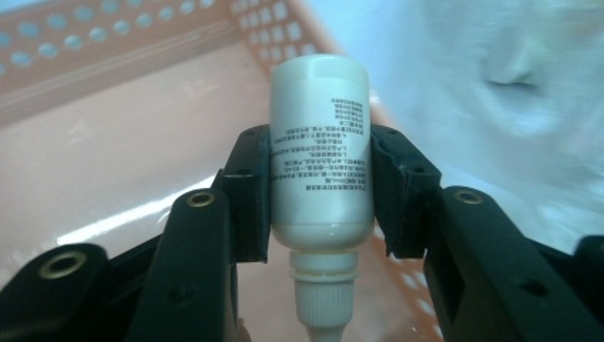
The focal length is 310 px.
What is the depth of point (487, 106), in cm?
23.0
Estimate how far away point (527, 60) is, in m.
0.244
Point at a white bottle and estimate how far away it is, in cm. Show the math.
Position in the image: (321, 190)
Endpoints: (272, 198), (371, 198)
Apparent size = 371 - 272 = 99 px
Actual size: about 3.1 cm
Distance from the camera = focal length * actual size / apparent size = 310 * 3.1 / 99 = 9.7 cm
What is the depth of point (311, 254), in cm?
9.2
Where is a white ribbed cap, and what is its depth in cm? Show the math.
Position in the image: (324, 272)
Endpoints: (297, 296), (352, 296)
Apparent size = 352 - 297 = 55 px
Actual size: about 1.7 cm
Distance from the camera = focal length * actual size / apparent size = 310 * 1.7 / 55 = 9.6 cm
